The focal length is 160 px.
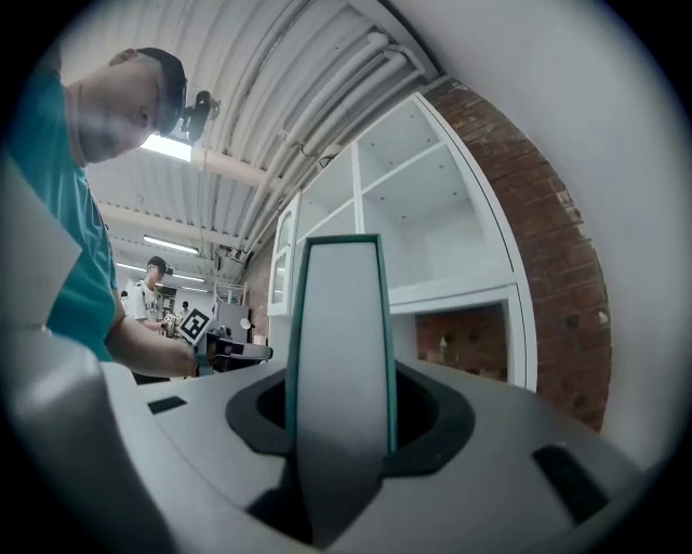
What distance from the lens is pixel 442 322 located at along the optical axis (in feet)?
1.64

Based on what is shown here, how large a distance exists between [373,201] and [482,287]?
15.13 inches

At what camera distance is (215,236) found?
2802 mm

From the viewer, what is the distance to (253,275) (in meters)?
2.96

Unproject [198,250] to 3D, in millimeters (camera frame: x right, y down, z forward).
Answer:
(-3187, -542, 2718)

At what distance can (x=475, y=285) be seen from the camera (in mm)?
210

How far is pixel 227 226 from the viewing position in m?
2.71

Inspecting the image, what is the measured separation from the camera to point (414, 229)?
0.56m

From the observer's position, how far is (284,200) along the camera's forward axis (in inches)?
67.26

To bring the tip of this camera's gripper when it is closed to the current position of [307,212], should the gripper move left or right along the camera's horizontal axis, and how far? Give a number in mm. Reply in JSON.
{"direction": "left", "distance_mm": 215}

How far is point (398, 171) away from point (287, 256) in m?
0.59

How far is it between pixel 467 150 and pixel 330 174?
62.4 centimetres

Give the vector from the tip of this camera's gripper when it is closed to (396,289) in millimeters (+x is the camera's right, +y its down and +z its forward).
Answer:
(98, -27, 205)

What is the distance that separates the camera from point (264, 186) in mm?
1452

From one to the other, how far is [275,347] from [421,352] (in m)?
0.73

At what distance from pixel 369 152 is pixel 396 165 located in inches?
5.55

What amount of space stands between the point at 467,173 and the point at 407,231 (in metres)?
0.34

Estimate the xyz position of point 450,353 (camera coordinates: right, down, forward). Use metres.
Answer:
(0.332, 0.254, 0.459)

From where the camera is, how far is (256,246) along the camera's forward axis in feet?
9.56

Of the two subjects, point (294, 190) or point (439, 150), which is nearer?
point (439, 150)

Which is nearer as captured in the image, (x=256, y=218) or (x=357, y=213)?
(x=357, y=213)

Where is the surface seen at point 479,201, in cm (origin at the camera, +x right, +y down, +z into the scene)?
(22.1, -12.6, 22.1)

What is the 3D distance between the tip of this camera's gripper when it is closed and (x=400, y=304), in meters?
0.22

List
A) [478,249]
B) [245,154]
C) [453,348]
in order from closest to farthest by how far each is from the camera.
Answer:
[478,249] → [453,348] → [245,154]

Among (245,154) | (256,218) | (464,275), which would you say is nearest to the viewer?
(464,275)

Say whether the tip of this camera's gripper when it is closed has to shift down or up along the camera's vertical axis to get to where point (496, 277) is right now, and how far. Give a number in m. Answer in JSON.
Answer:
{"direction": "up", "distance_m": 0.051}

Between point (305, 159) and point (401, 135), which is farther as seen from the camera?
point (305, 159)
